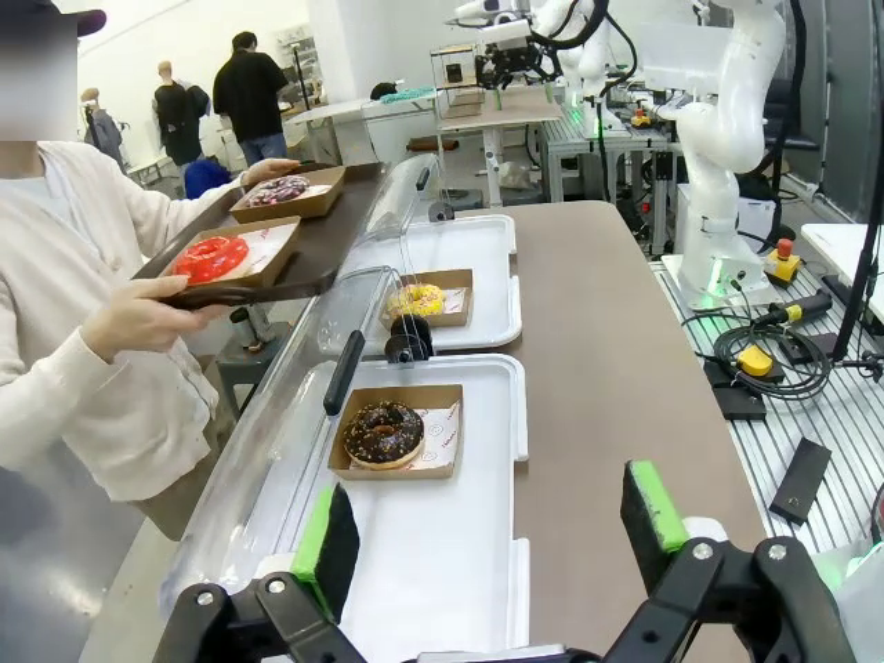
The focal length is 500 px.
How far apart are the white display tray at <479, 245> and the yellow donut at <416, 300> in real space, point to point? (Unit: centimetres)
23.5 centimetres or so.
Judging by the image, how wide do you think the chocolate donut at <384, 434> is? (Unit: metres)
0.092 metres or so.
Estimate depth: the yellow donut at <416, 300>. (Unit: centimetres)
Close to 78.2 centimetres.
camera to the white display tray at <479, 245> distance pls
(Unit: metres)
Maybe 0.949 metres.
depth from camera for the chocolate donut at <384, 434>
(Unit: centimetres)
Roughly 55.7 centimetres.
